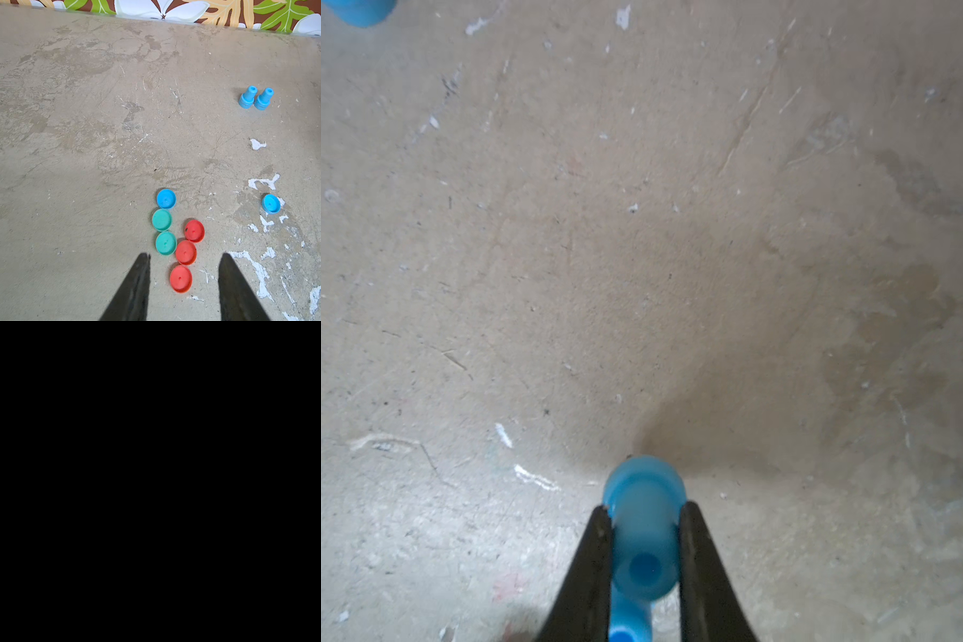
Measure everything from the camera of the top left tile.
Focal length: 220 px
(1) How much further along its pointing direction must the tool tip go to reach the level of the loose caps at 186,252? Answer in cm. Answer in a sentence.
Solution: Measured along the approach axis, the fingertips are short of the loose caps at 186,252 by 12.0 centimetres.
